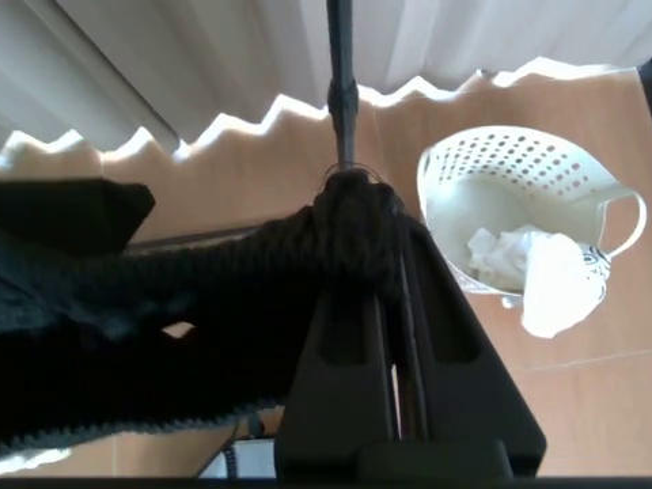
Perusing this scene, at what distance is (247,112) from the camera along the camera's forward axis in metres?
1.25

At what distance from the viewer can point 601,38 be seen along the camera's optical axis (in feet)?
3.78

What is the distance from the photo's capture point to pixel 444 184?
122.5 cm

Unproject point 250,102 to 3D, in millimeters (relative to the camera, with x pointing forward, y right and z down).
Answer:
(1205, -202, -385)

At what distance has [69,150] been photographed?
136.7 centimetres

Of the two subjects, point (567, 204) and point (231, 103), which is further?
point (231, 103)

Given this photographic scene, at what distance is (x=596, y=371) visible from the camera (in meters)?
1.16

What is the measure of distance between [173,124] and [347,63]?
91.5cm

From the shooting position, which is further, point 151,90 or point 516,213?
point 516,213

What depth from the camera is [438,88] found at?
1305mm

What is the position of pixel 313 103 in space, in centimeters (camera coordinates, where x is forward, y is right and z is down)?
(126.9, -3.5, -40.4)

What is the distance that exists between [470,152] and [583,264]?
1.250 feet

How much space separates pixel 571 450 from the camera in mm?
1125

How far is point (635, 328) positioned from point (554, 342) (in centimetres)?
23.2

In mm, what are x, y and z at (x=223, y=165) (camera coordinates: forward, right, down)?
(1339, -304, -239)

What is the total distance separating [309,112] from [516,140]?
614mm

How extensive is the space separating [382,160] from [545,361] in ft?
2.39

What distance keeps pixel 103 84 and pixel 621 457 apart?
154.9 cm

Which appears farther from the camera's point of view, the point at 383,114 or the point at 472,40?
the point at 383,114

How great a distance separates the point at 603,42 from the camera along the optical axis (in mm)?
1171

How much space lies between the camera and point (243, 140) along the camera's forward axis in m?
1.35
